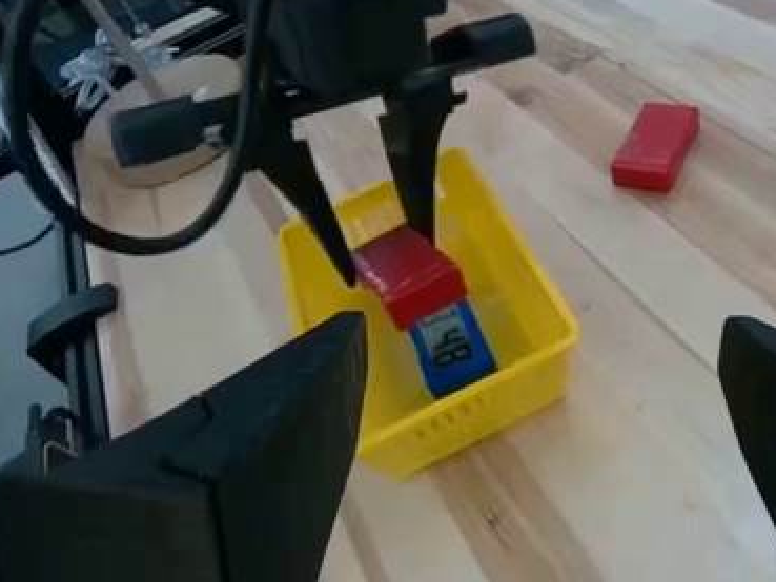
[request] The red charger block @ (646, 162) is fixed in place; which horizontal direction should the yellow tray @ (419, 429) be shifted to reach it?
[reply] right
[request] Down or up in the image: which way moves the gripper away from the yellow tray @ (419, 429)?
[reply] up
[request] When the yellow tray @ (419, 429) is moved to the red charger block @ (646, 162), is the motion up or down in the image?
[reply] up
